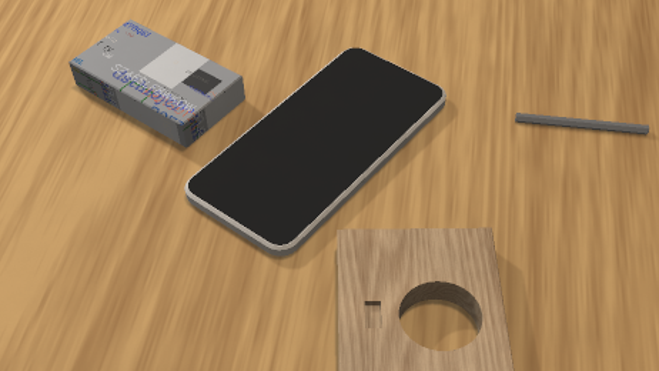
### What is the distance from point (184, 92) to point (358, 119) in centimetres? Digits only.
10.1

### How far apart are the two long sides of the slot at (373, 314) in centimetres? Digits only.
0.8

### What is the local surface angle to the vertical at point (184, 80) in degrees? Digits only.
90

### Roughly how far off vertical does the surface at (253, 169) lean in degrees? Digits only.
90

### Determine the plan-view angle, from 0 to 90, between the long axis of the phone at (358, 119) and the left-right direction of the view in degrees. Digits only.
52

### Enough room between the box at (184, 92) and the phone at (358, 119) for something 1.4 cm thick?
yes

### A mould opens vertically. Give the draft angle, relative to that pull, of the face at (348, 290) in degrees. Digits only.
90

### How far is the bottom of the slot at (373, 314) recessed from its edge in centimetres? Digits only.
0.3

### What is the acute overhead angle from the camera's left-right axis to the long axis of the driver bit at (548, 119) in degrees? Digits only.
9

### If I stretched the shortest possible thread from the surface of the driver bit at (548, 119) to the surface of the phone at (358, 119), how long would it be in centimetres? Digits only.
4.2

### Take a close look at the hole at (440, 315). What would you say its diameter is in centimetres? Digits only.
3.9

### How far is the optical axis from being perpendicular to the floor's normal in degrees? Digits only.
47

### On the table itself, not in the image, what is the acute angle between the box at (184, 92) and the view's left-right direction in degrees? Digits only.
37

